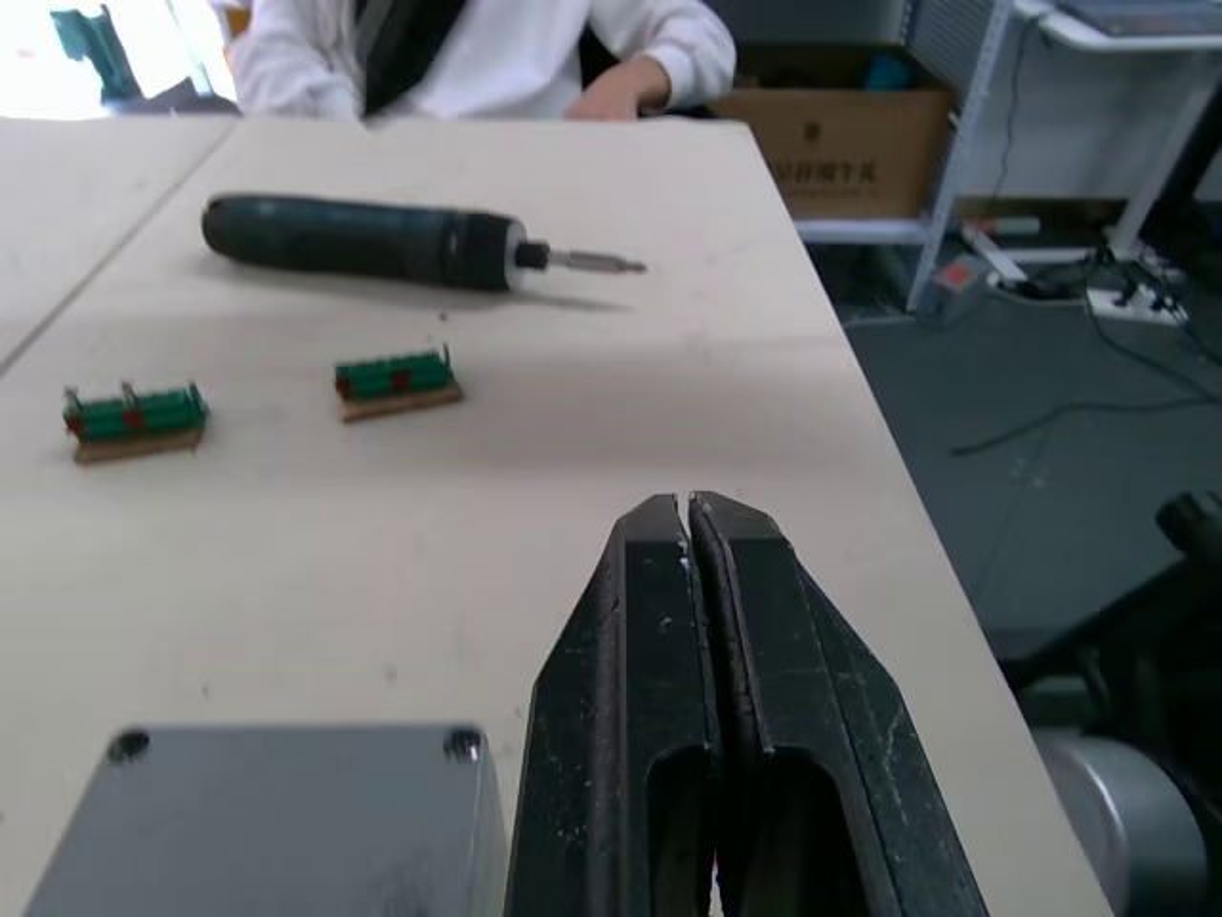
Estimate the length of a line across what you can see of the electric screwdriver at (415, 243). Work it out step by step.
True size: about 22.9 cm
Edges: (202, 221), (645, 268)
Size in the image = sqrt((645 - 202)^2 + (268 - 221)^2) = 445 px
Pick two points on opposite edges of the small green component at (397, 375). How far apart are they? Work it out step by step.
True size: about 4.7 cm
Edges: (334, 385), (450, 368)
Size in the image = sqrt((450 - 334)^2 + (385 - 368)^2) = 117 px
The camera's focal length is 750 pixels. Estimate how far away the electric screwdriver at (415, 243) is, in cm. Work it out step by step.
Depth = focal length * true size / size in the image = 750 * 22.9 / 445 = 38.6 cm
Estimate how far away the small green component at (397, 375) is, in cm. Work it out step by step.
Depth = focal length * true size / size in the image = 750 * 4.7 / 117 = 30.1 cm
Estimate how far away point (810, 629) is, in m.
0.067
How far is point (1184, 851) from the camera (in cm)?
29.9
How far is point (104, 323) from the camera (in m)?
0.353
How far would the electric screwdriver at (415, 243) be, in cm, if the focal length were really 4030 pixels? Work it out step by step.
Depth = focal length * true size / size in the image = 4030 * 22.9 / 445 = 207.4 cm
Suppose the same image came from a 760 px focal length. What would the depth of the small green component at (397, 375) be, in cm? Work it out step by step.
Depth = focal length * true size / size in the image = 760 * 4.7 / 117 = 30.5 cm
